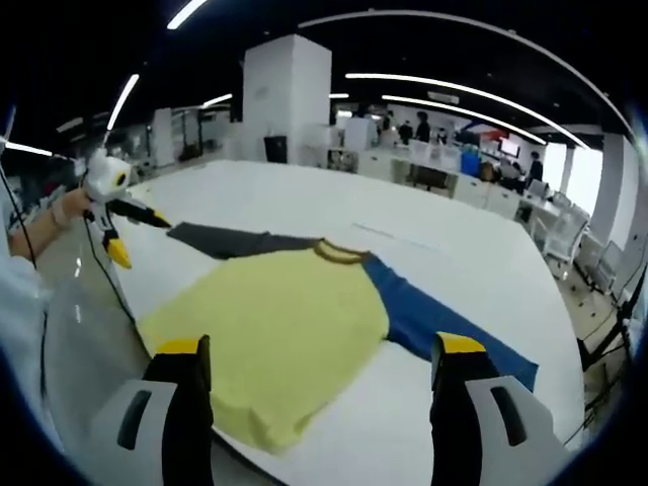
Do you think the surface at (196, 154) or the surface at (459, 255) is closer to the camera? the surface at (459, 255)
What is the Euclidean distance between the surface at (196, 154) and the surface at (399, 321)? roughly 6.98 m
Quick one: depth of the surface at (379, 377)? roughly 0.23 m
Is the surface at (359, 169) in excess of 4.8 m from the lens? nope
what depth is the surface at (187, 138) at roughly 4.95 m
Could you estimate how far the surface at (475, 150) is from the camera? roughly 4.13 m
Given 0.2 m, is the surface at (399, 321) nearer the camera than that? nope
